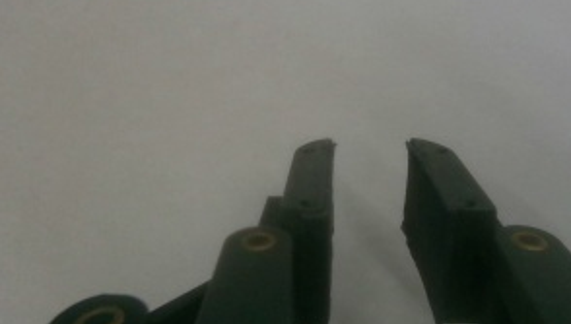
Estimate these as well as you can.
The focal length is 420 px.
What depth would a depth sensor at the camera report for the point at (455, 12), in centimeters? Round it.
Answer: 16 cm.
How far is the point at (220, 70) from the point at (525, 253), in centimeters? Round it.
Answer: 13 cm.
Camera-to-point at (8, 301) range, in centimeters? Round it.
Answer: 14 cm.
Of the point at (525, 253) and the point at (220, 70), which has the smaller depth?
Answer: The point at (525, 253).
In the actual world, the point at (8, 301) is how far from the point at (309, 210), in centimeters? Round it.
Answer: 12 cm.
